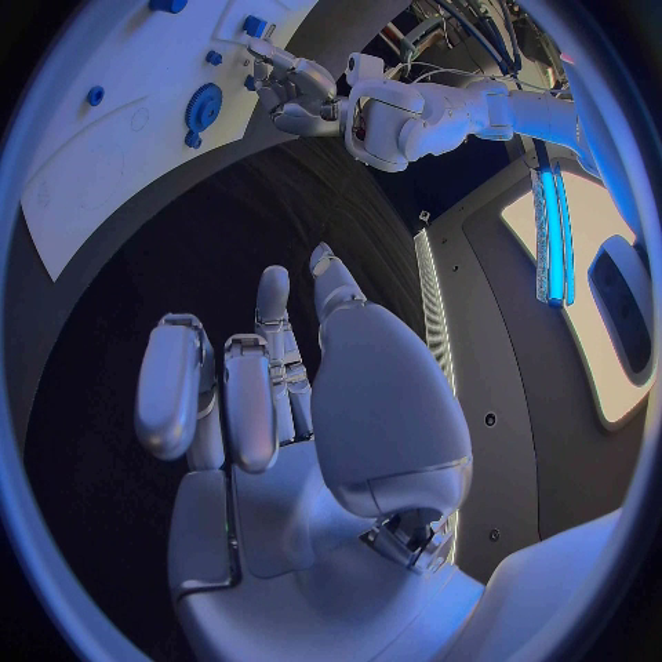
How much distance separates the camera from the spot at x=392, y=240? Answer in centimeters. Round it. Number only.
190
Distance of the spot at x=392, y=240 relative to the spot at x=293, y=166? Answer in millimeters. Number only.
1266
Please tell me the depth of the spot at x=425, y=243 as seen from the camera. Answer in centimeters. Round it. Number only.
239
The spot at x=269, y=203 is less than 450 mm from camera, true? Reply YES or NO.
NO
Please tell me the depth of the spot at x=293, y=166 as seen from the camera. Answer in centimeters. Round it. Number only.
112
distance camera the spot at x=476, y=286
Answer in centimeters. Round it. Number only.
143
